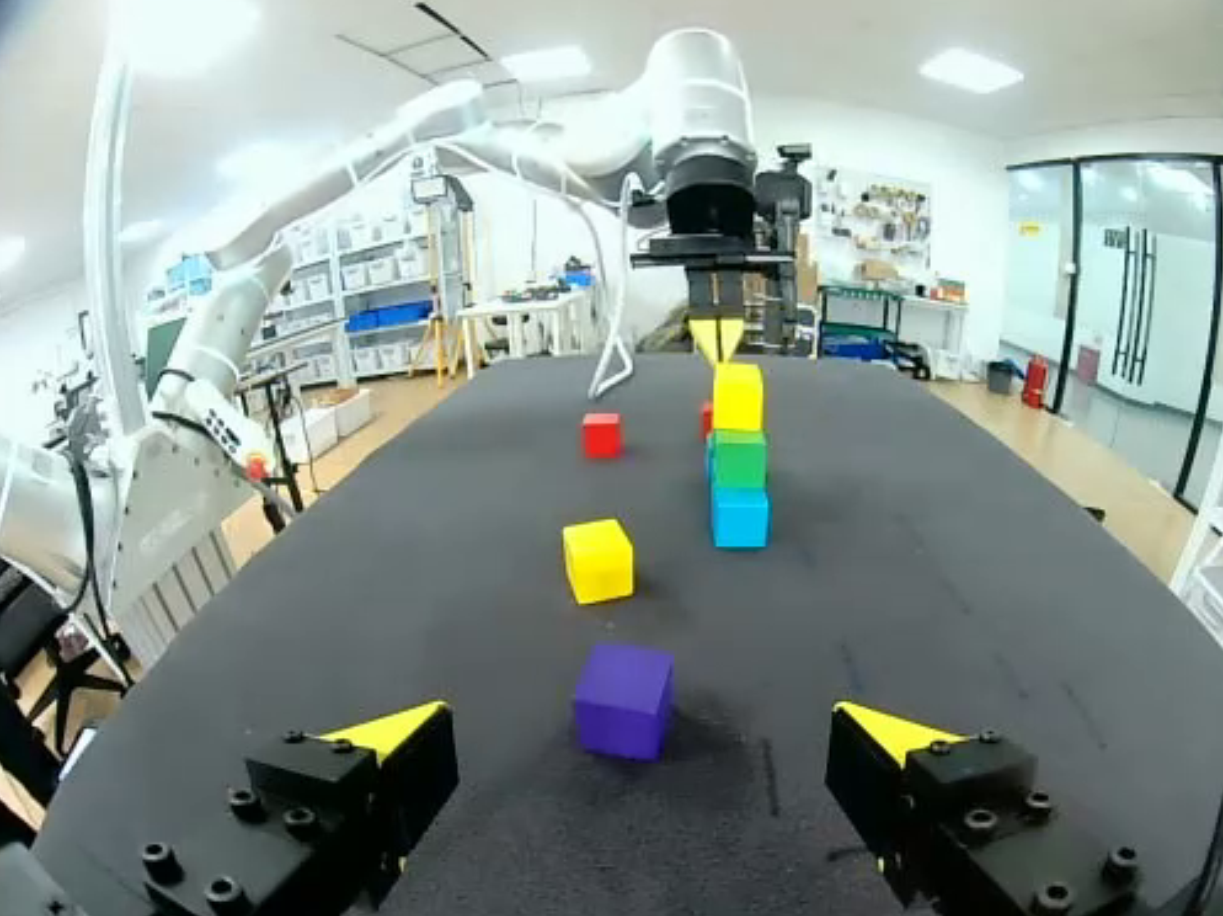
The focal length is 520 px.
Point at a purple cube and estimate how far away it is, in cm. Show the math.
Location: (623, 703)
Edge pixels: (577, 694), (669, 709)
Apparent span = sqrt((669 - 577)**2 + (709 - 694)**2) = 93 px
Actual span ~ 3.2 cm
Depth = focal length * actual span / apparent span = 520 * 3.2 / 93 = 17.9 cm
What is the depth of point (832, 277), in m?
4.146
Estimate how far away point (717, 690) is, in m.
0.211
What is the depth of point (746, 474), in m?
0.305
